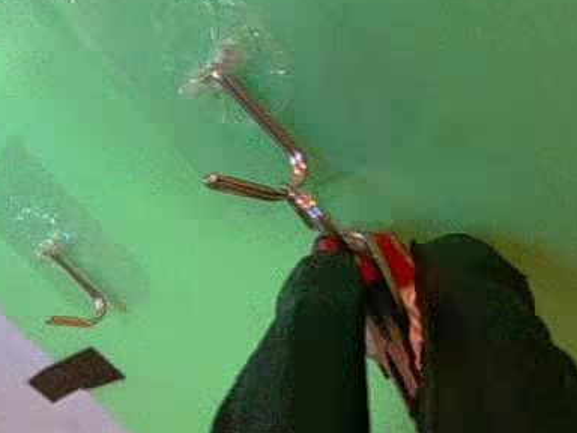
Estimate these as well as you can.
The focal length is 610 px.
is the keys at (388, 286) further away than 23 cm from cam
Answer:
nope
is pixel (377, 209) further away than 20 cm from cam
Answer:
nope
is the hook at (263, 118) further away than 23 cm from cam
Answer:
nope
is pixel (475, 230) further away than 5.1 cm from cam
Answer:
yep
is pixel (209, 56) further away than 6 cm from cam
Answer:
yep
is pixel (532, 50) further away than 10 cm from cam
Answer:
nope
